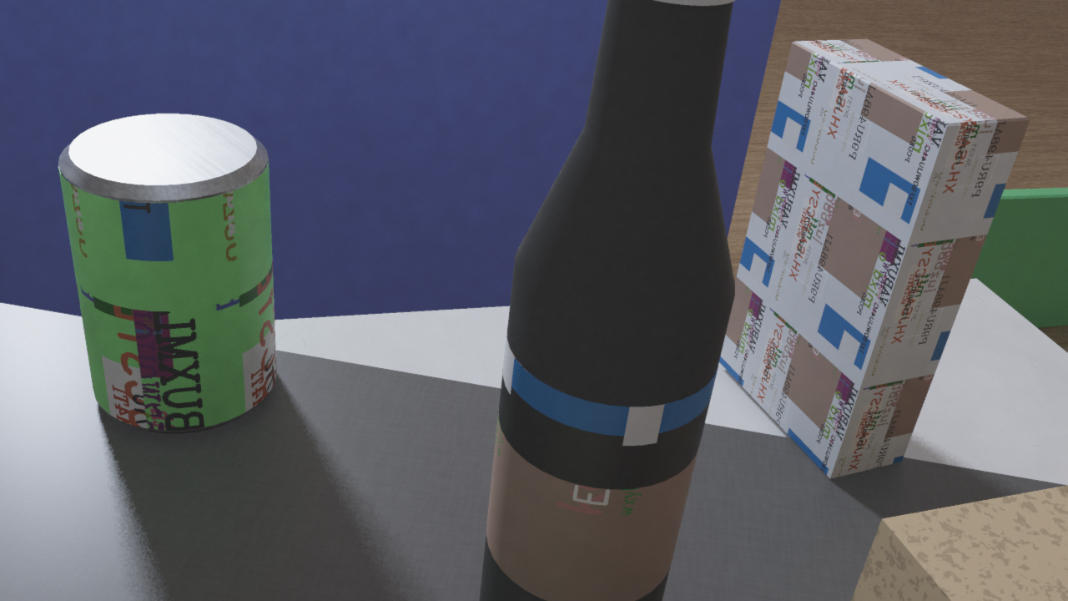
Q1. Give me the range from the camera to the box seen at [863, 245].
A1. 38.6 centimetres

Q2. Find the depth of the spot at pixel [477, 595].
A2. 35.1 centimetres

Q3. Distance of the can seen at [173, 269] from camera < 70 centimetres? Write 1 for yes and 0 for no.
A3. 1

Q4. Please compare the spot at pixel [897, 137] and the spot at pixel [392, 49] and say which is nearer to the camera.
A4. the spot at pixel [897, 137]

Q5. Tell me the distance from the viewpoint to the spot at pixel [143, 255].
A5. 35.9 centimetres

